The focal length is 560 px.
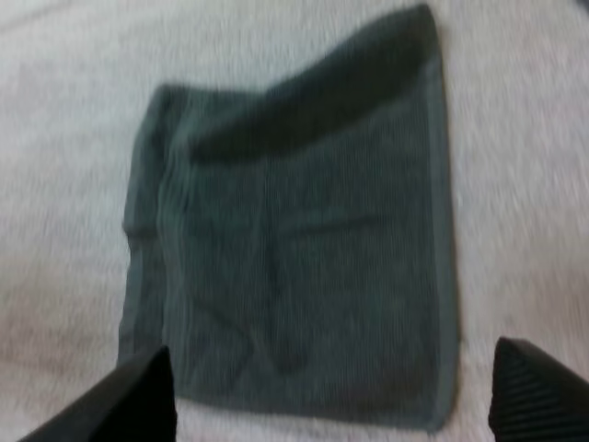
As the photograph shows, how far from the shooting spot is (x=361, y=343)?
389 mm

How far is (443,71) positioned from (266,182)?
16.0 cm

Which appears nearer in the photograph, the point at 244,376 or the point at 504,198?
the point at 504,198

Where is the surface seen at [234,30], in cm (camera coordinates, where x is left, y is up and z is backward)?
(6.1, 18.0, -51.1)

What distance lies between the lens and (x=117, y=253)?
0.517 metres

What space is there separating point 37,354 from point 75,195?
6.18 inches

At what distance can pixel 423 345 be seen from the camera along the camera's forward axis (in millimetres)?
370

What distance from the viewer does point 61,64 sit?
0.621 m

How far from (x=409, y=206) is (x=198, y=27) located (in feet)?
0.927

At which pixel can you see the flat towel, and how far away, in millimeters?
(304, 231), 431 millimeters

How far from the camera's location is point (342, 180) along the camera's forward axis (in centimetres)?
42.5

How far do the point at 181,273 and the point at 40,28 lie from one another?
38.0 cm

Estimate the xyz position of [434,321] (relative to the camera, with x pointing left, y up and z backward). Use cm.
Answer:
(-8.8, -6.1, -37.0)

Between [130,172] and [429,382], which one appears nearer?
[429,382]

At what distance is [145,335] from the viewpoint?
48.0 centimetres

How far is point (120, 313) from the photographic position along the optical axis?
49.9 cm

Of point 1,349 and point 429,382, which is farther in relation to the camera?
point 1,349

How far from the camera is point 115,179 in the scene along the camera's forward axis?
21.29 inches
